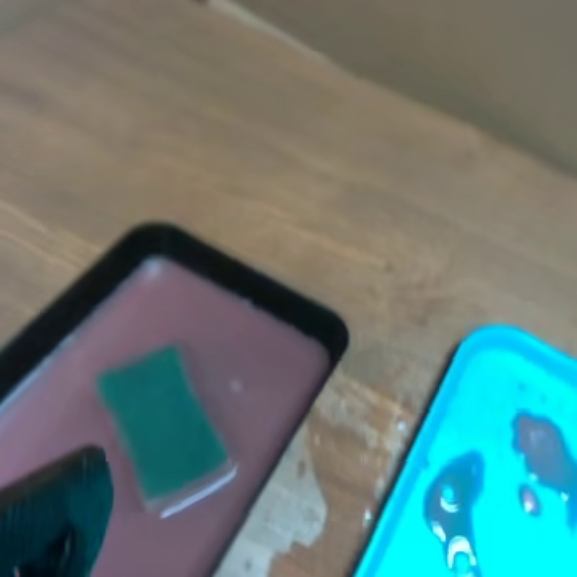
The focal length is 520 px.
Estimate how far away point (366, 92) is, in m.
0.630
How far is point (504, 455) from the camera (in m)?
0.396
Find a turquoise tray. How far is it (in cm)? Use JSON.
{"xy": [492, 385], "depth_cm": 42.9}
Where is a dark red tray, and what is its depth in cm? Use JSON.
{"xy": [40, 433], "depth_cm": 33.0}
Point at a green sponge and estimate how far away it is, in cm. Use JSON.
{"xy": [164, 425], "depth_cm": 32.5}
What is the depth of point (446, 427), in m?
0.399
